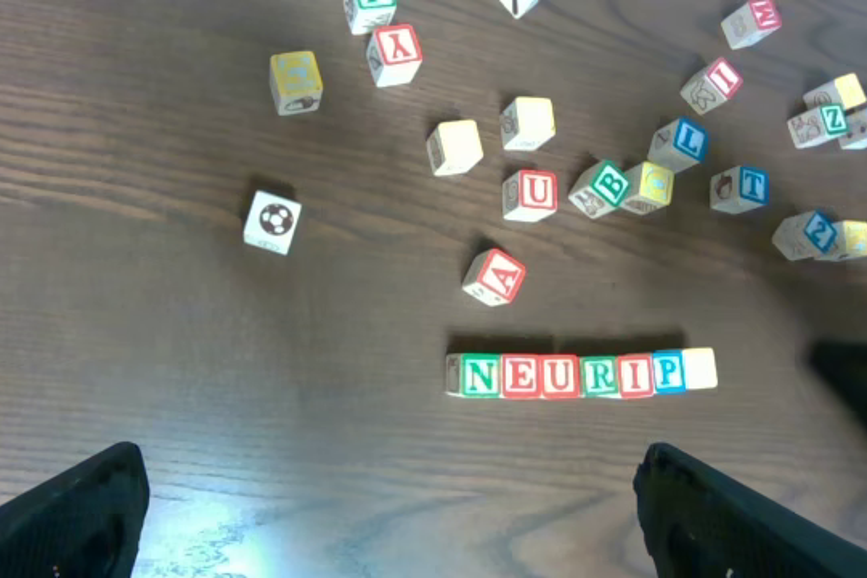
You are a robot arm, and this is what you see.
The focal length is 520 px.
Q1. Listing them right to left as the camera sees them, which should I name first, the yellow-faced cube at (296, 82) or the red-faced cube at (532, 185)?
A1. the red-faced cube

Q2. Sweeping the red-faced cube at (532, 185) closer to the yellow-faced cube at (296, 82): fingers go on which side of the red-faced cube at (532, 185), left or right, in the camera view?
A2. right

